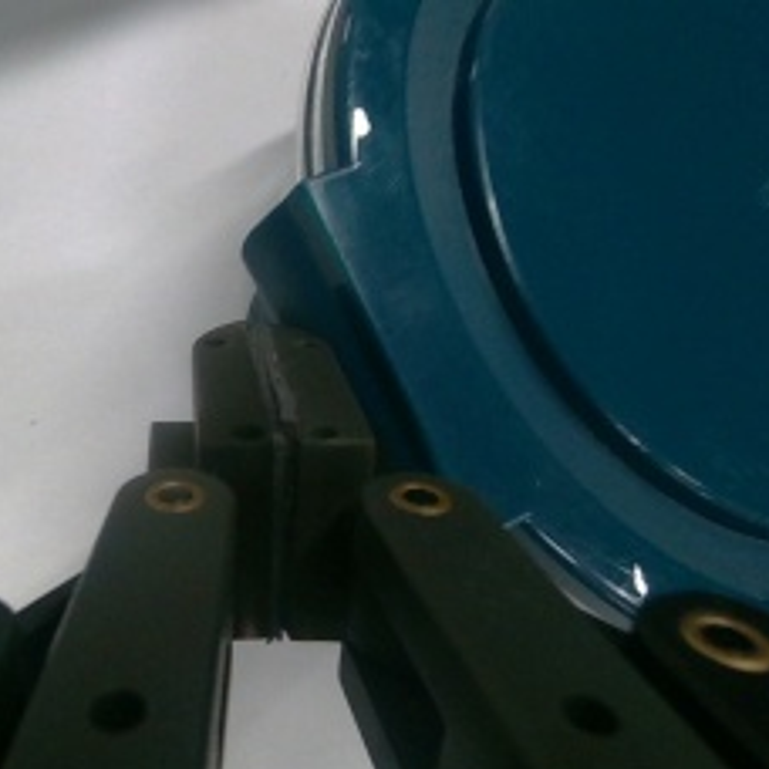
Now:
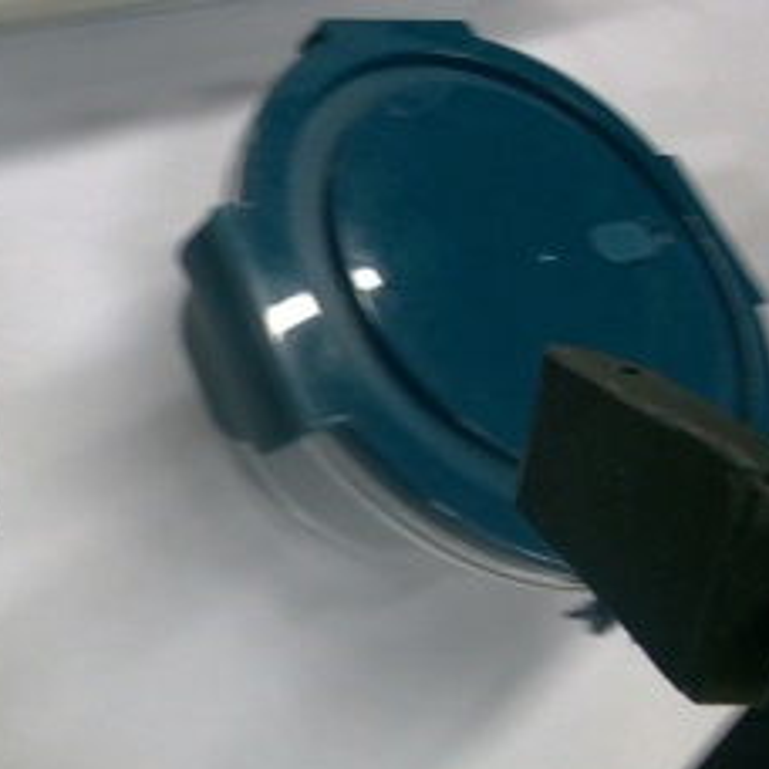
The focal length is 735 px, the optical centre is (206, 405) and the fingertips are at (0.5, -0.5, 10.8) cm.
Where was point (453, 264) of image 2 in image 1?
[649, 236]
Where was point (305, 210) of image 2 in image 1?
[435, 169]
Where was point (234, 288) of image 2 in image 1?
[343, 312]
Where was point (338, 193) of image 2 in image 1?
[480, 136]
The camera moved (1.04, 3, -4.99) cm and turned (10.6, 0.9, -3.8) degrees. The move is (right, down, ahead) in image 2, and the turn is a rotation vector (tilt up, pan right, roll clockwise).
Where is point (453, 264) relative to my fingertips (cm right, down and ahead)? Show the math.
In image 1: (649, 236)
Lens distortion: small
Corrected for the turn = (649, 236) rotated by (-10.6, -0.9, 3.8) degrees = (630, 404)
Disparity in x = 630 − 453 = 177 px
Pixels from centre = 630 − 206 = 424 px
Depth = (focal length × move right − pixels from centre × move ahead) / disparity = (735 × 1.04 − 424 × (-4.99)) / 177 = (764.4 − (-2115.76)) / 177 = 2880.16 / 177 = 16.3 cm
Right of the camera = (x − centre x) × depth / focal length = (453 − 206) × 16.3 / 735 = 5.5 cm
Down from the camera = (y − centre y) × depth / focal length = (264 − 405) × 16.3 / 735 = -3.1 cm
Offset = (right, down, depth) − fingertips = (5.5, -3.1, 16.3) − (0.5, -0.5, 10.8) = (5.0, -2.6, 5.5) cm
Between the fingers? no
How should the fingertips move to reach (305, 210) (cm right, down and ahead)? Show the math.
In image 1: (435, 169)
Lens distortion: small
Corrected for the turn = (435, 169) rotated by (-10.6, -0.9, 3.8) degrees = (424, 327)
Disparity in x = 424 − 305 = 119 px
Pixels from centre = 424 − 206 = 218 px
Depth = (focal length × move right − pixels from centre × move ahead) / disparity = (735 × 1.04 − 218 × (-4.99)) / 119 = (764.4 − (-1087.82)) / 119 = 1852.22 / 119 = 15.6 cm
Right of the camera = (x − centre x) × depth / focal length = (305 − 206) × 15.6 / 735 = 2.1 cm
Down from the camera = (y − centre y) × depth / focal length = (210 − 405) × 15.6 / 735 = -4.1 cm
Offset = (right, down, depth) − fingertips = (2.1, -4.1, 15.6) − (0.5, -0.5, 10.8) = (1.6, -3.6, 4.8) cm
Between the fingers? no
